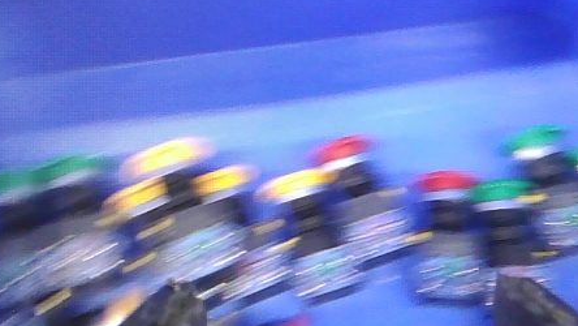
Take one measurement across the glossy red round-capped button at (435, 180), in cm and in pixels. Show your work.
Real size ≈ 3.7 cm
Opposite edges: (414, 183), (475, 177)
Apparent size = √((475 - 414)² + (183 - 177)²) = 61 px
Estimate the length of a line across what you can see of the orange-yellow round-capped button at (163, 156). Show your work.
Real size ≈ 5.8 cm
Opposite edges: (121, 169), (211, 143)
Apparent size = √((211 - 121)² + (169 - 143)²) = 94 px
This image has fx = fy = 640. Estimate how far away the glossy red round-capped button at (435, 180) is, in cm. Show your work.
Depth = focal length · real size / apparent size = 640 · 3.7 / 61 = 38.8 cm
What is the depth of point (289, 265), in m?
0.36
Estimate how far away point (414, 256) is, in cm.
39.0
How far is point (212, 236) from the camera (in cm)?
33.2
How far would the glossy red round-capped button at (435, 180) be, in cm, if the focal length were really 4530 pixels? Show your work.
Depth = focal length · real size / apparent size = 4530 · 3.7 / 61 = 274.8 cm
